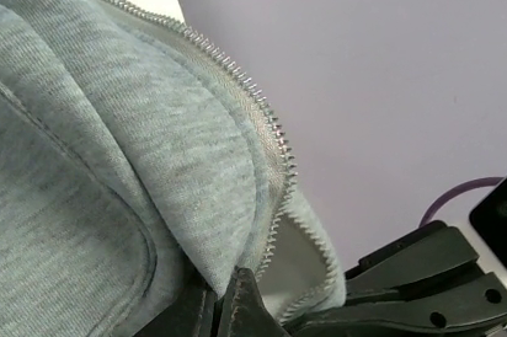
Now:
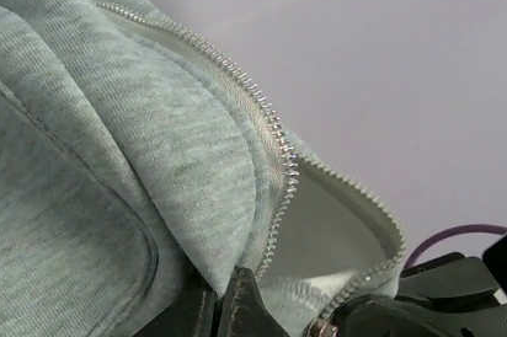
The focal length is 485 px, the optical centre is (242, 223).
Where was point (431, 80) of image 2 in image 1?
[462, 34]
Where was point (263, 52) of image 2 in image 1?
[283, 11]
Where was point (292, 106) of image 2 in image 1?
[314, 67]
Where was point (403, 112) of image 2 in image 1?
[432, 70]
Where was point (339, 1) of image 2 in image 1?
out of view
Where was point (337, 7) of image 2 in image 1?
out of view
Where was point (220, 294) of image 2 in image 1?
on the gripper
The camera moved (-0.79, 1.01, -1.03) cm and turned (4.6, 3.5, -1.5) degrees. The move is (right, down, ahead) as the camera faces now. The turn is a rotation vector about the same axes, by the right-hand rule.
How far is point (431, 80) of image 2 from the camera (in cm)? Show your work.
Match in image 1: (462, 34)
Lens distortion: small
With the camera's turn undone = (462, 34) rotated by (-4.6, -3.5, 1.5) degrees = (426, 87)
Disparity in y = 87 - 80 = 7 px, too small to triangulate
Estimated depth ≈ 58.8 cm
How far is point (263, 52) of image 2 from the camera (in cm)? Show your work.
Match in image 1: (283, 11)
Lens distortion: small
With the camera's turn undone = (283, 11) rotated by (-4.6, -3.5, 1.5) degrees = (257, 57)
Disparity in x = 257 - 263 = -6 px, too small to triangulate
Estimated depth ≈ 66.8 cm
